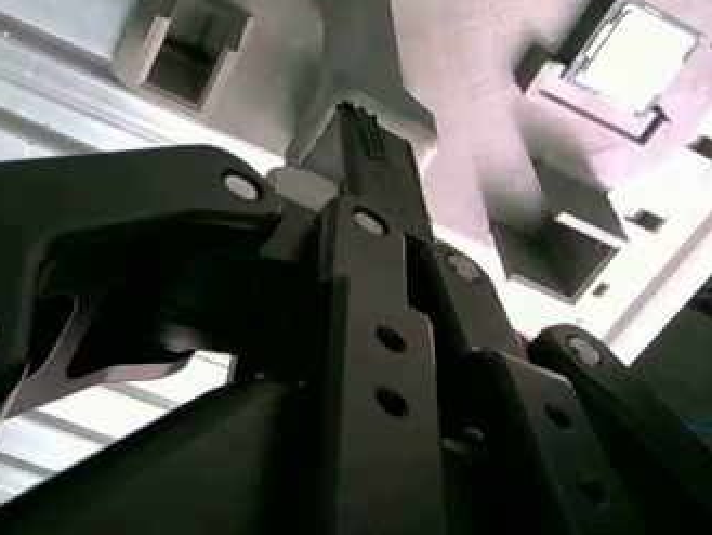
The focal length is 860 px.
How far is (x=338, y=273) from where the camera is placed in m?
0.11

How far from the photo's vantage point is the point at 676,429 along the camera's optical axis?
0.393 feet

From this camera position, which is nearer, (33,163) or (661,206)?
(33,163)

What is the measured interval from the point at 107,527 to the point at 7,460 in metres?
0.44

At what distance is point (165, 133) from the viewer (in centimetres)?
35.3

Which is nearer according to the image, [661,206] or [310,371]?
[310,371]

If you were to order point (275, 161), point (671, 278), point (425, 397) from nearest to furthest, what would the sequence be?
point (425, 397), point (275, 161), point (671, 278)

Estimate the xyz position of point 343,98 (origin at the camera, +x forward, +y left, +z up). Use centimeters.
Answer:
(19.5, 0.3, 3.9)

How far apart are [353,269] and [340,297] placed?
10 millimetres

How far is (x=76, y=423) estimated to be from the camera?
449 millimetres

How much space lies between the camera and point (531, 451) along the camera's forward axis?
0.303 ft

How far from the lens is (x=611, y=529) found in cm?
8.6

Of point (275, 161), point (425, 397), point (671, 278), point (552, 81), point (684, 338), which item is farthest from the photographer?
point (684, 338)

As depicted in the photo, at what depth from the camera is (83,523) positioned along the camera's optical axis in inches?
2.60

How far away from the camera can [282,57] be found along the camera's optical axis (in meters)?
0.33

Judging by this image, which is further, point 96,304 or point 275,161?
point 275,161

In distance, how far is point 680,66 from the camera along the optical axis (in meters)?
0.32

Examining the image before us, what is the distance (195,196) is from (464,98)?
0.25 m

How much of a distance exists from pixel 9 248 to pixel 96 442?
397mm

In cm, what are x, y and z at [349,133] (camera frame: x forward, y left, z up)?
(16.1, 0.1, 2.5)

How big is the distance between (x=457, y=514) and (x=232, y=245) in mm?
45

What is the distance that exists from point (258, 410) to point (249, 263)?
0.03 meters

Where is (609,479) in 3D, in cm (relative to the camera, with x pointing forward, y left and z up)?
(9.4, -2.7, -2.2)
